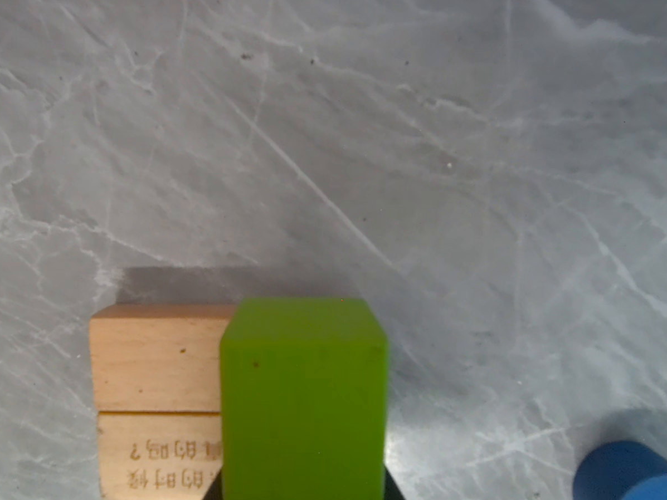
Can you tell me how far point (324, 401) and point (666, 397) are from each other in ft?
0.39

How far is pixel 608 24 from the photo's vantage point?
111 mm

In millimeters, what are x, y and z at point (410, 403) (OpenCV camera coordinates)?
(23, 45, 117)

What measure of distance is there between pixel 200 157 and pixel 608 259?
12.2cm

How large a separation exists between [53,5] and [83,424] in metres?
0.11

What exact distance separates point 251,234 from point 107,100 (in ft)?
0.17

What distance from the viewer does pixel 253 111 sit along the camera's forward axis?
0.10 m

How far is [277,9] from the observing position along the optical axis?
4.08 inches

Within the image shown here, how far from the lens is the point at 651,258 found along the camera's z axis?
11.9cm

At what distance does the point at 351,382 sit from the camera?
0.07 meters

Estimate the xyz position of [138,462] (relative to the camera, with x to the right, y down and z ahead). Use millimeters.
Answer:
(-53, 54, 96)

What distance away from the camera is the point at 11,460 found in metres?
0.11

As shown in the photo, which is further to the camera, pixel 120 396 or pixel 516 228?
pixel 516 228

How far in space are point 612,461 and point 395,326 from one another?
0.246 feet

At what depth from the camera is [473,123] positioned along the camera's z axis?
0.11 metres

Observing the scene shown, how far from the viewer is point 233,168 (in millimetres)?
106

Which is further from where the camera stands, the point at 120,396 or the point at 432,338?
the point at 432,338

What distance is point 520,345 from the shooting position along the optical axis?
118 mm

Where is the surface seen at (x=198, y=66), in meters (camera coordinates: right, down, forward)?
(-0.038, -0.048, 0.103)

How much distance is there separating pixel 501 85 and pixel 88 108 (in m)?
0.12
